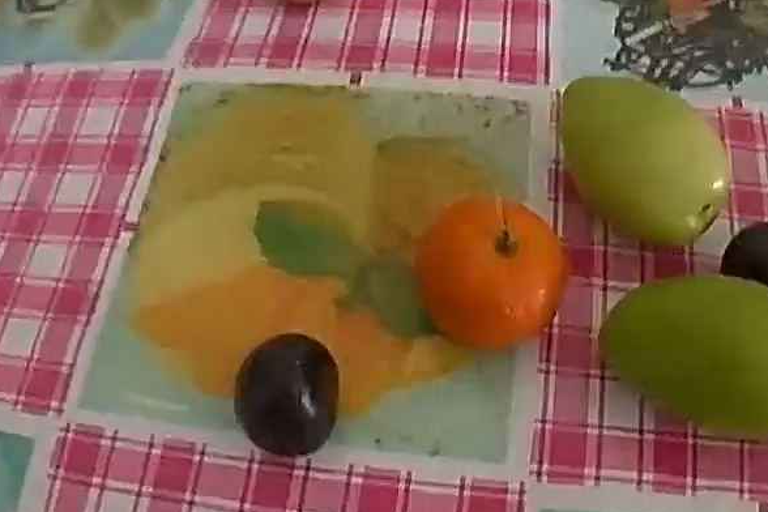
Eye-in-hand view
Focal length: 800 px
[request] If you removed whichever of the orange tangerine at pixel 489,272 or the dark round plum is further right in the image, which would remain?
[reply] the dark round plum
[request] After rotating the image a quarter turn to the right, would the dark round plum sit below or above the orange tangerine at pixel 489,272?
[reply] above
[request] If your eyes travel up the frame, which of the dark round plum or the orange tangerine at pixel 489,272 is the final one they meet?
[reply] the orange tangerine
